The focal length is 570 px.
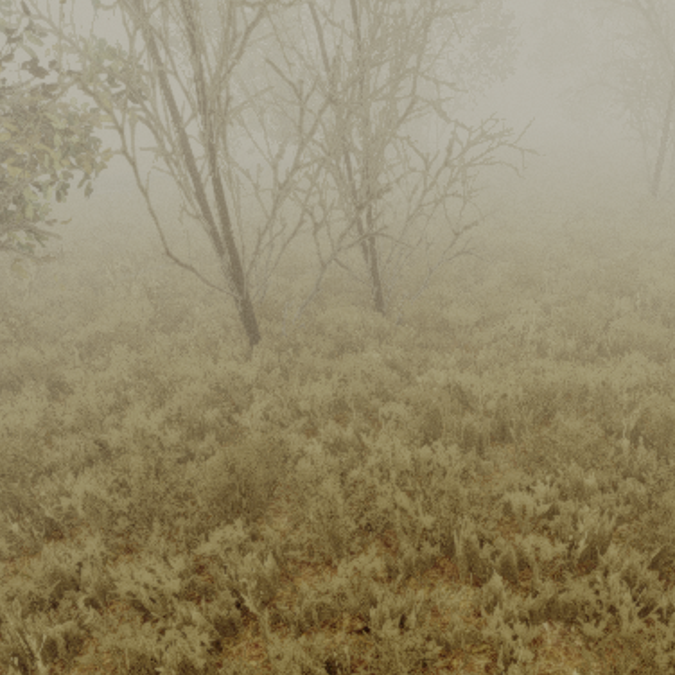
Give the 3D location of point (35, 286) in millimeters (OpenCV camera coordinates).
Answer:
(-5283, -770, 11413)

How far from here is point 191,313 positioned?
9219mm

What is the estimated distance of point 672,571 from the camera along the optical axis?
3372 mm

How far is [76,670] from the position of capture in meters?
3.42

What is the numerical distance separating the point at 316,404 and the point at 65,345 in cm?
383

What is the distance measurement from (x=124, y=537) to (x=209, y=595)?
0.92 metres

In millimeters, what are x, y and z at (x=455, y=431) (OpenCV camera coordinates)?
(1139, 915, 5327)

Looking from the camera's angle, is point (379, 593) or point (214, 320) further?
point (214, 320)

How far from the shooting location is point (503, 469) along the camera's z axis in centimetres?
504

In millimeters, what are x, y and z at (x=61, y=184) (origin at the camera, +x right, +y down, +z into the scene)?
(-3259, -1757, 7932)

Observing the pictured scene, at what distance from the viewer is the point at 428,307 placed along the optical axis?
795 cm

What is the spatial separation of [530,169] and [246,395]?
765 inches

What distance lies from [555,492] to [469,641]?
4.73 ft

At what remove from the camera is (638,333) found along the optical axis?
6.95 metres

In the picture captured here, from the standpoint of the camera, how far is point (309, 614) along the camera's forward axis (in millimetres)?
3582

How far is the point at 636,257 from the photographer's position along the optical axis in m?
9.31

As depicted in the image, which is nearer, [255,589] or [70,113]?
[255,589]

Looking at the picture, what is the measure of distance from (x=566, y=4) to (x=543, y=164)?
14987 mm

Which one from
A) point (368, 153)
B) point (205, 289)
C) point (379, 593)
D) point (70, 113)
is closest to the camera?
point (379, 593)

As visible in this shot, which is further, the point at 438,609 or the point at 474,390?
the point at 474,390

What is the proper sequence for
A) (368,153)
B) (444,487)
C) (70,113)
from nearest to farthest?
(444,487) < (368,153) < (70,113)

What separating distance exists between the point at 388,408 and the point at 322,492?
186 cm

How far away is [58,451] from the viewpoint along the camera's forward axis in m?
5.86
